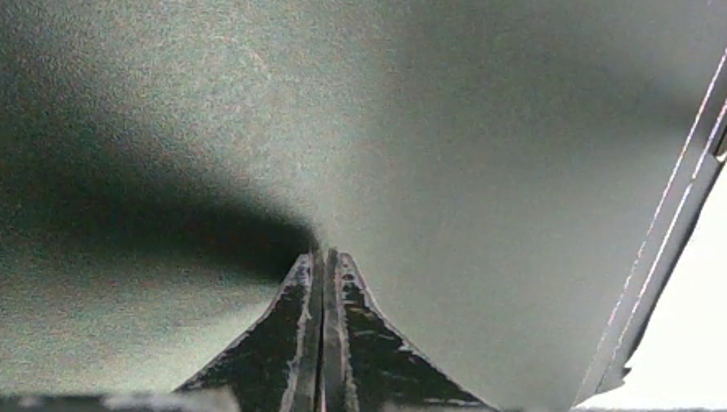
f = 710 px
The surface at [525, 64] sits sixteen centimetres from the camera.
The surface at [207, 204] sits twelve centimetres from the camera.
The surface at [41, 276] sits eleven centimetres from the camera.
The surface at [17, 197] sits ten centimetres from the camera.
